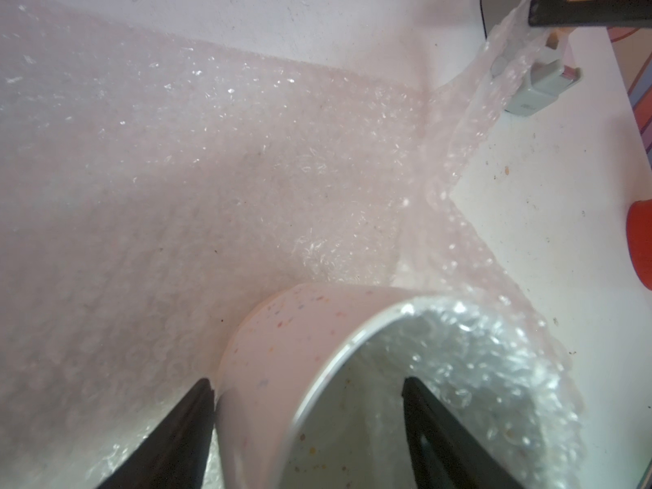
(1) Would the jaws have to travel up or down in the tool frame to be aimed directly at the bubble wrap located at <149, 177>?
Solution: Up
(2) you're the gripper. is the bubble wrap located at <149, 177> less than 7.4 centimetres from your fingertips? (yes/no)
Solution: No
